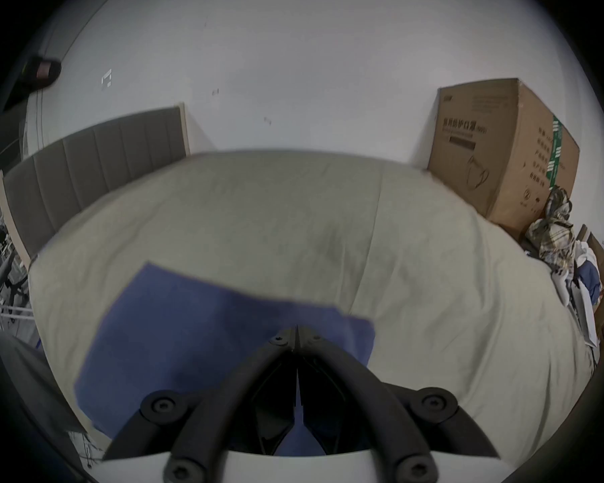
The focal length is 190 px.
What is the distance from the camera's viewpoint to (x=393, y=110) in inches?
30.17

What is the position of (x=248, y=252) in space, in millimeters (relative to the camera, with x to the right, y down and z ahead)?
(-74, 15, 259)

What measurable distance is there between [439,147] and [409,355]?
1.029 m

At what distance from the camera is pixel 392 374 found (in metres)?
0.128

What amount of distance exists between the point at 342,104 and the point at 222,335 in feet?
3.505

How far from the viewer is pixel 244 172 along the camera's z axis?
582 mm

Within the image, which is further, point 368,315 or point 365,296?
point 365,296

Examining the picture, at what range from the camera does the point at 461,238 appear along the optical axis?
1.010 ft

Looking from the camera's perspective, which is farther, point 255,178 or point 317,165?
point 317,165

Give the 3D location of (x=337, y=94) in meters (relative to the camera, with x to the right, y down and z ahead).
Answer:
(0.185, -0.755, 0.781)

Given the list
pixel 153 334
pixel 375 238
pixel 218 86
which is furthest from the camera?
pixel 218 86

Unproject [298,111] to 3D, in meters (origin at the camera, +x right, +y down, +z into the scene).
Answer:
(-0.018, -0.692, 0.869)

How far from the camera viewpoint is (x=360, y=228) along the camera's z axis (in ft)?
1.038

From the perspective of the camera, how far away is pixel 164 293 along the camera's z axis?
184 mm

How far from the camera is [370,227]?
322mm

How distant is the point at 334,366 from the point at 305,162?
2.403 feet

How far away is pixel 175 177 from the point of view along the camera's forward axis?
23.11 inches

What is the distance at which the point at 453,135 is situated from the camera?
592 mm

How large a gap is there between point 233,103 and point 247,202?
3.002 feet

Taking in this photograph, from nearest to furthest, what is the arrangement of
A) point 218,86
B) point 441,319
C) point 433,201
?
1. point 441,319
2. point 433,201
3. point 218,86

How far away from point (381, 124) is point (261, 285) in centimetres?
102.1

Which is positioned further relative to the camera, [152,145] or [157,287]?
[152,145]

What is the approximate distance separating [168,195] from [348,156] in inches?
31.55
